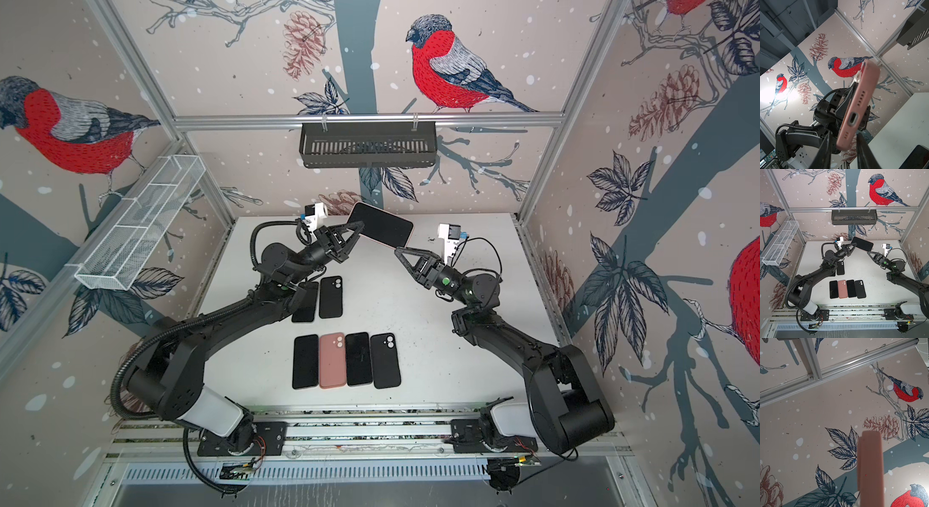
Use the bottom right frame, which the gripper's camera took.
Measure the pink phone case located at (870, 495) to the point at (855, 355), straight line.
The pink phone case located at (870, 495) and the point at (855, 355) sit about 762 mm from each other.
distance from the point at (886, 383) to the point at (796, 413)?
The vector from the point at (886, 383) to the point at (796, 413) has a length of 434 mm.
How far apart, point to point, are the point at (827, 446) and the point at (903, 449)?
The straight-line distance between the point at (827, 446) and the point at (903, 449) is 344 mm.
